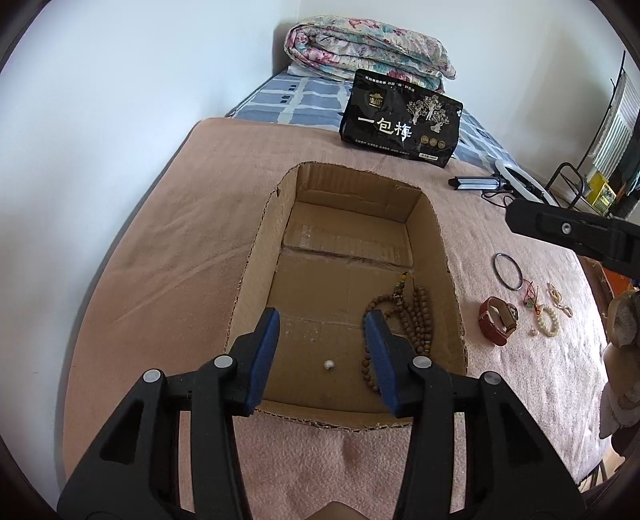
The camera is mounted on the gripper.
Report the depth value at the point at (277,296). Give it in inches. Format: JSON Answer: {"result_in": 9.2}
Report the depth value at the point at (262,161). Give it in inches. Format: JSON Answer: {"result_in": 14.8}
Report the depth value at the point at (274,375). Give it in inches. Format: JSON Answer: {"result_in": 7.3}
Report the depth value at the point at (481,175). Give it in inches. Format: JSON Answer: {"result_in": 18.9}
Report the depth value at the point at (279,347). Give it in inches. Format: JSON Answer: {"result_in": 8.0}
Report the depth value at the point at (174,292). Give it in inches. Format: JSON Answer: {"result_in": 8.6}
